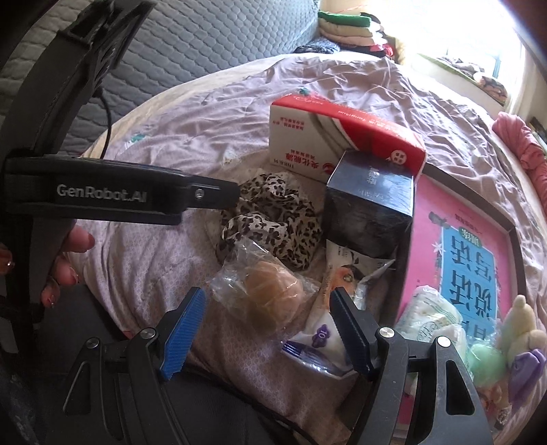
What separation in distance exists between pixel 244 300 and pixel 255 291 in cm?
1.1

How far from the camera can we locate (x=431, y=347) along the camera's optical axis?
60 mm

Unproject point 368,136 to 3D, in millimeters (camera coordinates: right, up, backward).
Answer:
(98, 97, -176)

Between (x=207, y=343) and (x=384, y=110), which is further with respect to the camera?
(x=384, y=110)

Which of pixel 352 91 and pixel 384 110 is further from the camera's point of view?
pixel 352 91

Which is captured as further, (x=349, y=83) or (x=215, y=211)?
(x=349, y=83)

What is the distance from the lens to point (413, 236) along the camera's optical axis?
185 mm

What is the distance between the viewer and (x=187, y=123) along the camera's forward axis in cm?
32.6

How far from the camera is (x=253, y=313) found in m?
0.133

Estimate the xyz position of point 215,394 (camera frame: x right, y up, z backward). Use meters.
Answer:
(-0.041, -0.121, -0.122)

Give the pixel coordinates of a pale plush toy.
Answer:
(520, 329)

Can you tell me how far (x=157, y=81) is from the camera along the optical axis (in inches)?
17.02

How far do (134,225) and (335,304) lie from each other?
213 millimetres

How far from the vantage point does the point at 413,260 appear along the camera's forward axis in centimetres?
17.1

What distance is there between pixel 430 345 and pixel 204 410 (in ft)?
0.467

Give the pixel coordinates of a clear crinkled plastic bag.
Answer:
(263,294)

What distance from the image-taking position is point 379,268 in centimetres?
15.8

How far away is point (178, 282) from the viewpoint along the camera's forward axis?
16.5 cm

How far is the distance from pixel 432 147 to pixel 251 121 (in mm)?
353
